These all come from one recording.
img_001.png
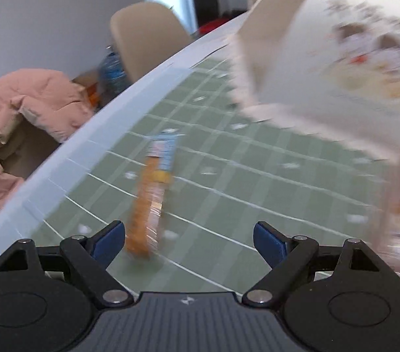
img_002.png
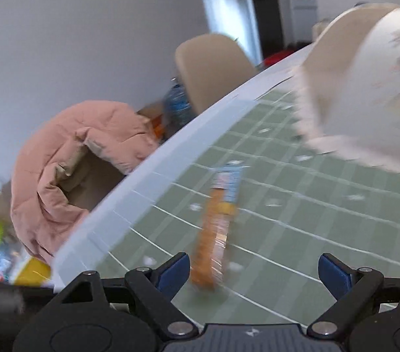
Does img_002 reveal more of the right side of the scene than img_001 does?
no
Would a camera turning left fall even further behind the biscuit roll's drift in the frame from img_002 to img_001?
no
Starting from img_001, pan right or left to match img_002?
left
